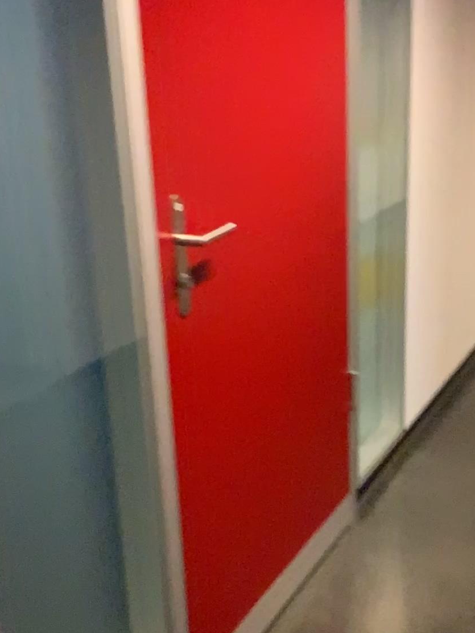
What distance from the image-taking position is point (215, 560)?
79.5 inches

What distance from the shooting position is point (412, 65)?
9.42ft

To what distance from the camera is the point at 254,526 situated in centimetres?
219

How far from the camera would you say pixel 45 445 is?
1588mm

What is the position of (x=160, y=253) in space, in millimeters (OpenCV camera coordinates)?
(-139, -114, 1677)

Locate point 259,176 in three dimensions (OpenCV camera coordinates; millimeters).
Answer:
(47, -304, 2013)

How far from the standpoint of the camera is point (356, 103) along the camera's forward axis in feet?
9.28

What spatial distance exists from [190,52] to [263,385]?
30.9 inches

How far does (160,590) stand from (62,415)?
454mm

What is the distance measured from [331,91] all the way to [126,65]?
0.91 m

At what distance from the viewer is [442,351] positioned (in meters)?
3.62

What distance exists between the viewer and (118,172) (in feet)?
5.19

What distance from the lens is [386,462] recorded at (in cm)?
307

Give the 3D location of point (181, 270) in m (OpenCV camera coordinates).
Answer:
(-0.11, -0.09, 1.76)

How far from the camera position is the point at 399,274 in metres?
2.96
